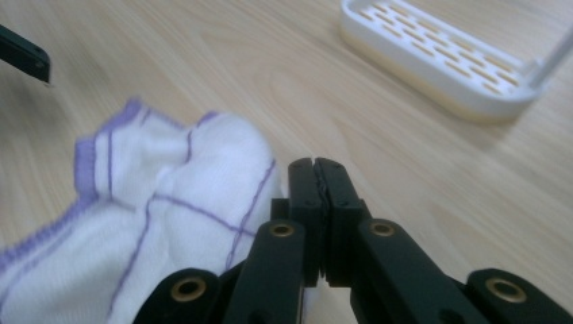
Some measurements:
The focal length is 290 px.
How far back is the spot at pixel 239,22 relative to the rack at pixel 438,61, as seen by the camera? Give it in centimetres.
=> I'd say 6.0 cm.
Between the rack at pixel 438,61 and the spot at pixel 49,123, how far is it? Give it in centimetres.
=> The distance is about 30.3 cm.
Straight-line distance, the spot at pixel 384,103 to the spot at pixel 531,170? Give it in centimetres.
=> I'd say 10.2 cm.
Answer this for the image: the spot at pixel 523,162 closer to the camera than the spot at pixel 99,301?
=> No
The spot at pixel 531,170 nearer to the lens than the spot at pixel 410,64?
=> Yes
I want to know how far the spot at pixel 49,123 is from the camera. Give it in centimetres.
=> The depth is 22.5 cm.
